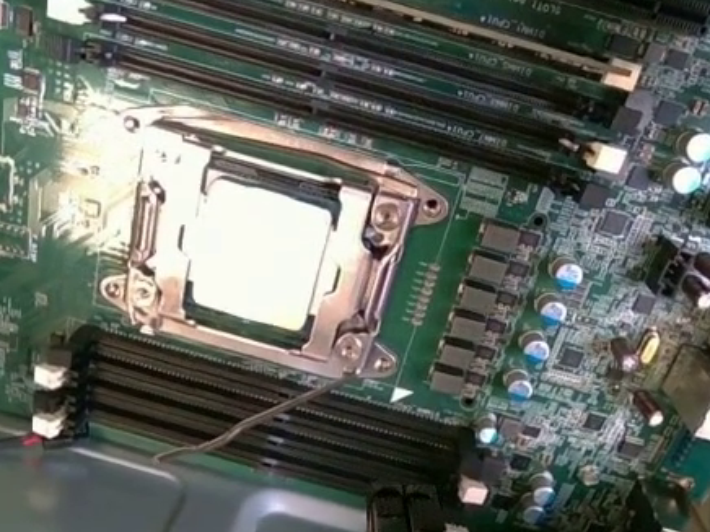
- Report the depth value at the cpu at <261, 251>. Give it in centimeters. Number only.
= 20.0
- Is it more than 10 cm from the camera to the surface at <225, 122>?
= yes
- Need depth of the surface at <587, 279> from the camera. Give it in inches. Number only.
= 7.9
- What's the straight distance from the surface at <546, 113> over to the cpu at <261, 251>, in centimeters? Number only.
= 9.3
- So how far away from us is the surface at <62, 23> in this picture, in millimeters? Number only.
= 189
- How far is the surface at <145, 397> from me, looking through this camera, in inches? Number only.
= 8.9
